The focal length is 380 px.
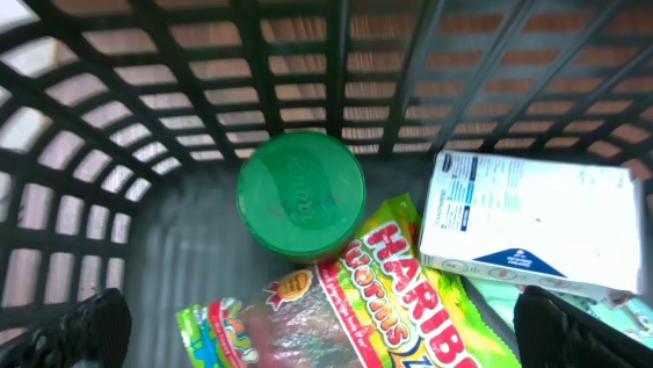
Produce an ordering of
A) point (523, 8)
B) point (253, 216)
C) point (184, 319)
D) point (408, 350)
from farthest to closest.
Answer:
point (184, 319), point (408, 350), point (253, 216), point (523, 8)

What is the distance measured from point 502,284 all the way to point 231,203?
191mm

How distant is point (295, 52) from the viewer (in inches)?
6.53

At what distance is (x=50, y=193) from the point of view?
188 millimetres

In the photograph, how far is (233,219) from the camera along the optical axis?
0.892ft

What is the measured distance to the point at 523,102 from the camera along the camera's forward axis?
211mm

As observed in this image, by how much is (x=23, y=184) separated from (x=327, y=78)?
0.496 feet

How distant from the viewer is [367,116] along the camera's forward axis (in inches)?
8.63

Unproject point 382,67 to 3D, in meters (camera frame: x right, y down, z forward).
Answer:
(0.026, -0.055, 0.178)

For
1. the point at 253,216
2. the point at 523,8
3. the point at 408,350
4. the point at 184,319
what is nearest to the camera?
the point at 523,8

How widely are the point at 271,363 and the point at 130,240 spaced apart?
0.126 m

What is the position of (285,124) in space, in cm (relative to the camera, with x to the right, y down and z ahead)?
(-2.4, -3.5, 22.5)

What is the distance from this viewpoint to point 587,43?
0.165 m

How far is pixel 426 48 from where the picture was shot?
6.49 inches

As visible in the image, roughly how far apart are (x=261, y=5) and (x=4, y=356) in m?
0.126

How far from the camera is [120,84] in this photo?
179 millimetres

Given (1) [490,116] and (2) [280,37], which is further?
(1) [490,116]

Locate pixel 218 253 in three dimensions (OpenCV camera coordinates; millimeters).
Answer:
(-76, 49, 266)

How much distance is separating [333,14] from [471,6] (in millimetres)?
53

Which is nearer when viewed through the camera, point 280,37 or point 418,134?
point 280,37

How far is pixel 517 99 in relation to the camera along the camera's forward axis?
0.207 metres

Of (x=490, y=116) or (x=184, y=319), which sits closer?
(x=490, y=116)

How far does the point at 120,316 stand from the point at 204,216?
7.33 inches
